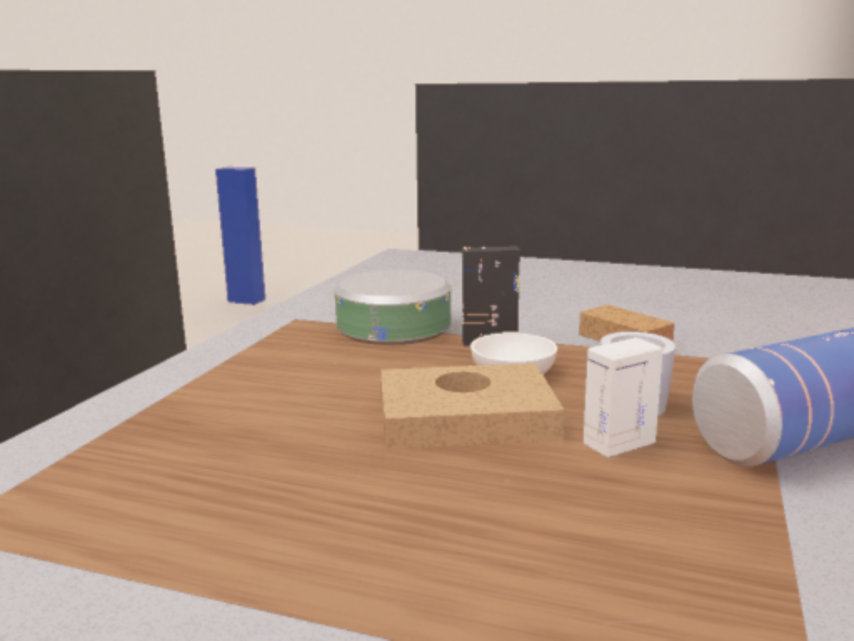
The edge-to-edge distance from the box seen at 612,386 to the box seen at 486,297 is 14.4 cm.
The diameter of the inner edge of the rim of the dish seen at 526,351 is 5.0 cm.
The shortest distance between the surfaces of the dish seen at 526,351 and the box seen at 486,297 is 2.5 cm.
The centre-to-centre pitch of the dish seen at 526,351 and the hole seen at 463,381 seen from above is 6.7 cm.
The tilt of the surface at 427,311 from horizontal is 90°.
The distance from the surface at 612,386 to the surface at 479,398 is 7.2 cm.
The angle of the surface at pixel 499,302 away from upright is 0°.
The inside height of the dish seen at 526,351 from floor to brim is 1.3 cm.
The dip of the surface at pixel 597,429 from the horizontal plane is 90°.
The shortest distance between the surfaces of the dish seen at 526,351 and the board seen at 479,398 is 0.4 cm.
